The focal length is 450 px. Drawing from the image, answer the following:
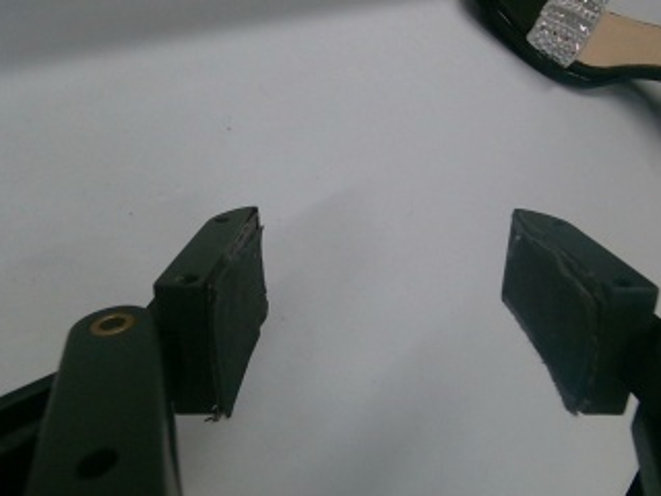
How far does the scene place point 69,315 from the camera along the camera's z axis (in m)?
0.116

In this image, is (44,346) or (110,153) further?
(110,153)

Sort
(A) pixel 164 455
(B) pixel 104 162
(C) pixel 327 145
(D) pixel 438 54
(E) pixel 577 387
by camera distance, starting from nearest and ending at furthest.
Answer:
(A) pixel 164 455 → (E) pixel 577 387 → (B) pixel 104 162 → (C) pixel 327 145 → (D) pixel 438 54

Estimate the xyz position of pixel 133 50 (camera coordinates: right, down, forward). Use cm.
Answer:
(-6.7, -6.7, 15.5)

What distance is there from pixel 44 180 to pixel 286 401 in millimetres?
91

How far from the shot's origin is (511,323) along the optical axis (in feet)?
0.566

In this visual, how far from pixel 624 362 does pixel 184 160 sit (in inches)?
5.13

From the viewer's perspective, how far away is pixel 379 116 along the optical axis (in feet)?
0.621

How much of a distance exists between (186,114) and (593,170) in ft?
0.700

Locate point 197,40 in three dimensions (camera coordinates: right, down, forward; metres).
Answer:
(-0.049, -0.077, 0.168)

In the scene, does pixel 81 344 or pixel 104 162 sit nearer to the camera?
pixel 81 344

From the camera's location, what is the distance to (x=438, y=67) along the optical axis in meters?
0.220

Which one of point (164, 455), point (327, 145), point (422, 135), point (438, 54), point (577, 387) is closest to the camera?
point (164, 455)

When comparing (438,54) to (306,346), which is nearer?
(306,346)

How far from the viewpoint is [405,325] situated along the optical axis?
153 mm

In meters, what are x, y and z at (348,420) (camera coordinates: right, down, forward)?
(0.005, 0.051, 0.132)

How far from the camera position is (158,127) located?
14.7 centimetres

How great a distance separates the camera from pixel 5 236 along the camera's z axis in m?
0.118

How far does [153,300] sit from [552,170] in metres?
0.212

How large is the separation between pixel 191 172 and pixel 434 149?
0.105 meters

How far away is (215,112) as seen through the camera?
0.518 ft

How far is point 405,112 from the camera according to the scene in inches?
7.76

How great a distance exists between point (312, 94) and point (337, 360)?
0.345 ft
